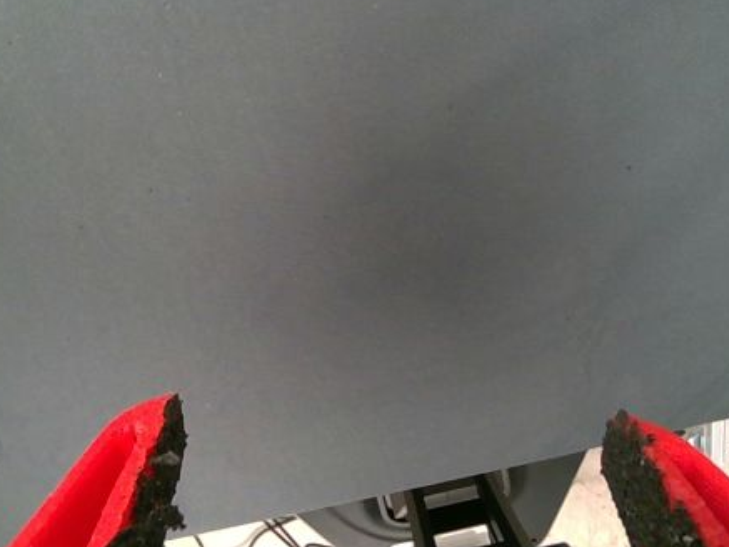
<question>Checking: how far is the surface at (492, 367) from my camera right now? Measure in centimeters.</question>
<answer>31.4</answer>
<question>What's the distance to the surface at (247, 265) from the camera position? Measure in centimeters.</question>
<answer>28.2</answer>
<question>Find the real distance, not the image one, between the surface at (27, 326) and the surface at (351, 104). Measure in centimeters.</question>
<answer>17.1</answer>
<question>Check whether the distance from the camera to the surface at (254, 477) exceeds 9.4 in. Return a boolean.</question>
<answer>true</answer>
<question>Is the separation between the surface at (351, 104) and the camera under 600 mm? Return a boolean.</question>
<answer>true</answer>
